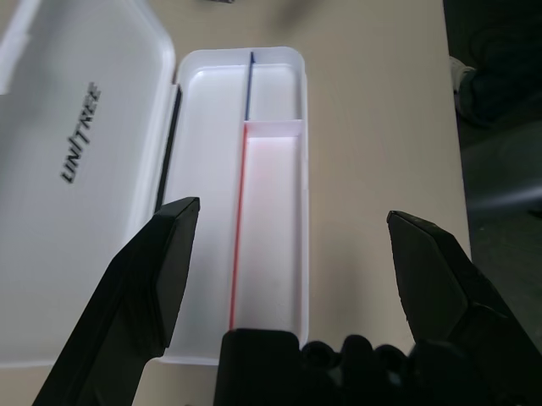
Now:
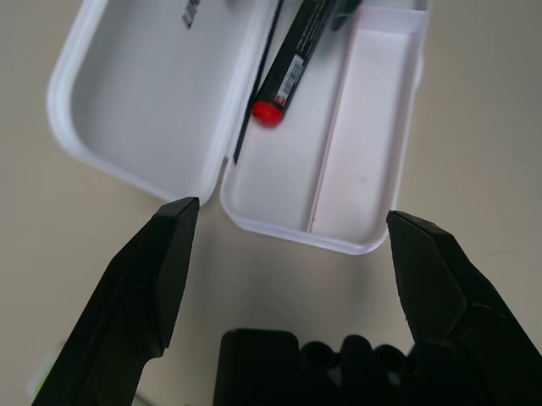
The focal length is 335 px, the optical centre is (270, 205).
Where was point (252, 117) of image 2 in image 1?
hidden
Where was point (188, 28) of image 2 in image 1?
[70, 182]
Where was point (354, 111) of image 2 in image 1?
[257, 214]
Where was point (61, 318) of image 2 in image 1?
out of view
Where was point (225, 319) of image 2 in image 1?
out of view
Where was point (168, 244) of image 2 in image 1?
on the gripper
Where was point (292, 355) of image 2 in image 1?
on the gripper
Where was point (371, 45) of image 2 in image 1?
[263, 151]
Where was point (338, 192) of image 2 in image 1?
[254, 298]
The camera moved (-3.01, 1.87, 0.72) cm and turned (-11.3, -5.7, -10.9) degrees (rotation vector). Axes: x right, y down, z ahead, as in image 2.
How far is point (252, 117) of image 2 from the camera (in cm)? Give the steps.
Match in image 1: hidden, so can't triangulate
Estimated depth ≈ 17.7 cm
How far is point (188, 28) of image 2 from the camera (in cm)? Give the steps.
Match in image 1: (70, 182)
Lens distortion: small
Corrected for the turn = (70, 182) rotated by (11.3, 5.7, 10.9) degrees = (119, 83)
Parallax in x = 119 − 188 = -69 px
Pixels from centre = 119 − 270 = -151 px
Depth = (focal length × move right − pixels from centre × move ahead) / parallax = (335 × (-3.01) − (-151) × 0.72) / (-69) = (-1008.35 − (-108.72)) / (-69) = -899.63 / (-69) = 13.0 cm
